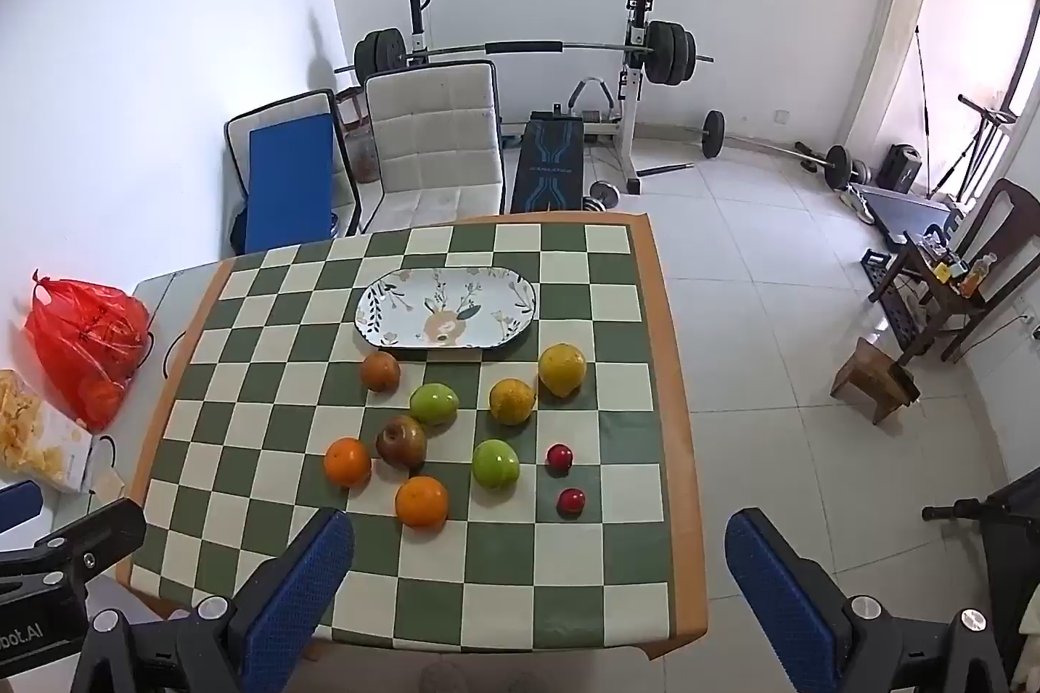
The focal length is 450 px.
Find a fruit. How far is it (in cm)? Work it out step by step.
Position in the image: (560, 366)
Edge pixels: (545, 349), (579, 386)
Size in the image = sqrt((579 - 545)^2 + (386 - 349)^2) = 50 px
Physical size ≈ 6.4 cm
Depth = focal length * physical size / size in the image = 450 * 6.4 / 50 = 57.6 cm
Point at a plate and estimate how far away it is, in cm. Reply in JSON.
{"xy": [439, 307], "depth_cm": 68.7}
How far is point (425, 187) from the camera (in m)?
1.37
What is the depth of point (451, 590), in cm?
47.6
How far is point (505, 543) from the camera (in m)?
0.51
